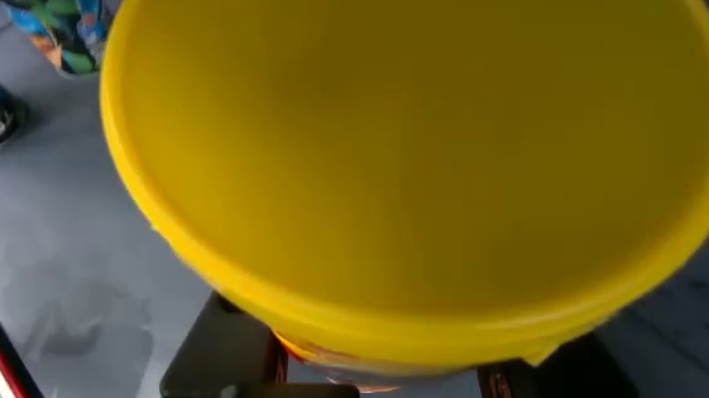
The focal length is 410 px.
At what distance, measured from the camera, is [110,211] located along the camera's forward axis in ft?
0.98

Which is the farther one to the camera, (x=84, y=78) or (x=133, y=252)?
(x=84, y=78)

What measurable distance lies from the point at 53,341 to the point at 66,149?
15.5 centimetres

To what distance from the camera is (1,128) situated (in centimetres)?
31.1

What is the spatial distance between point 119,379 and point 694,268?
1.044 feet

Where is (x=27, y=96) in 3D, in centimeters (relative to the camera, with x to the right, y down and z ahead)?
(-28.7, -9.0, 35.2)

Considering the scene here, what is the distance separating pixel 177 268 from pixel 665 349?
309mm

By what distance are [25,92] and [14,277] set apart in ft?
0.58

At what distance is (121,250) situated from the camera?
11.17 inches

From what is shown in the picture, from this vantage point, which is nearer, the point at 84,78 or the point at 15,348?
the point at 15,348

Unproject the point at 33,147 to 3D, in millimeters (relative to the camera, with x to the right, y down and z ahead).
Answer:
(-261, -42, 327)

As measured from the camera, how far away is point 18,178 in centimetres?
31.2

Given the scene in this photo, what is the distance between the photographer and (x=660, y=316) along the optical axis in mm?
243

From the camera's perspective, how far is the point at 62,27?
0.30 m

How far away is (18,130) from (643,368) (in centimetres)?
47.7

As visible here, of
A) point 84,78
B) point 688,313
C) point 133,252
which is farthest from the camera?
point 84,78

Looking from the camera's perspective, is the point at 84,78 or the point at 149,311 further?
the point at 84,78

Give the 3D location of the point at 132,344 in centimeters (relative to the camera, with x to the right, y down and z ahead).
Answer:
(-14.0, 9.1, 25.3)

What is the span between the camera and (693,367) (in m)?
0.25

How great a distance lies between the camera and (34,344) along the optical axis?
0.25 meters

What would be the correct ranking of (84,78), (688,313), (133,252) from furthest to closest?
(84,78)
(133,252)
(688,313)

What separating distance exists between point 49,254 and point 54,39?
0.542 ft

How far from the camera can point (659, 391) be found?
0.795 feet
